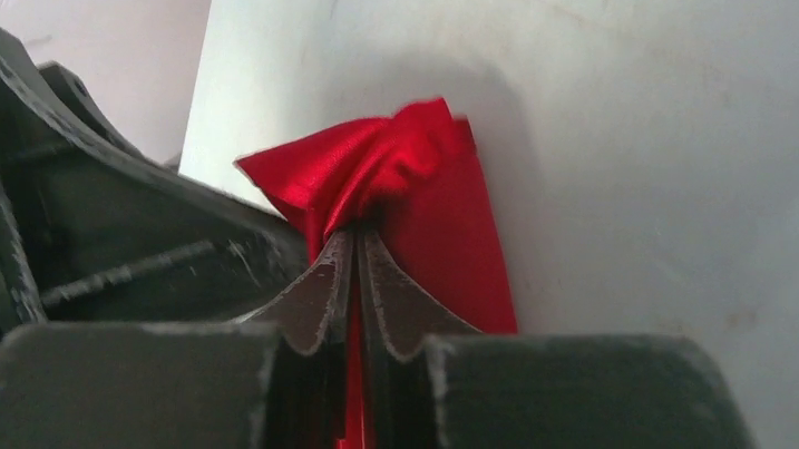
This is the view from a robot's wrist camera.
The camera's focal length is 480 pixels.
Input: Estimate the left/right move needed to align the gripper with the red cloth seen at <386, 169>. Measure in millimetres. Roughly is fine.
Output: 9 millimeters to the right
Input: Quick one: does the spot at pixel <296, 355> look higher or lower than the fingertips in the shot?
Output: lower
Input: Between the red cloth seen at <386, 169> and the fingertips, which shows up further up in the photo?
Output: the red cloth seen at <386, 169>
